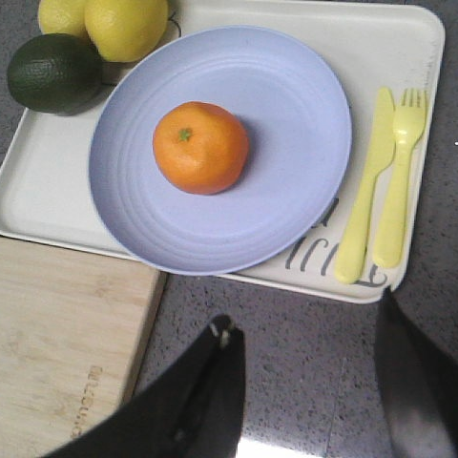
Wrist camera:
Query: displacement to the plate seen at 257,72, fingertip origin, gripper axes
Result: 4.3cm left; 4.5cm up; 35.3cm forward
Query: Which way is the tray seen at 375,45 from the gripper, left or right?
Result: right
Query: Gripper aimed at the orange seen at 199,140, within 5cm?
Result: no
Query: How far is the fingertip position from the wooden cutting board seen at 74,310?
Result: 32.5cm
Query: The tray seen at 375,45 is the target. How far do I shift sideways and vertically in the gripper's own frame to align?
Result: 6.4cm right; 6.7cm up
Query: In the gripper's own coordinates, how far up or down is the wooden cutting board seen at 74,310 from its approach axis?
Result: 13.3cm down
